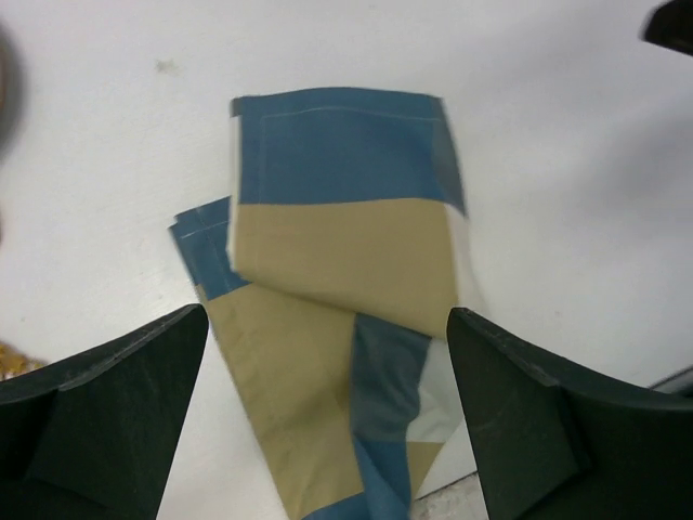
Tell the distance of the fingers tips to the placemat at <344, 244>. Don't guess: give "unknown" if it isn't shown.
The gap is 8.5 in.
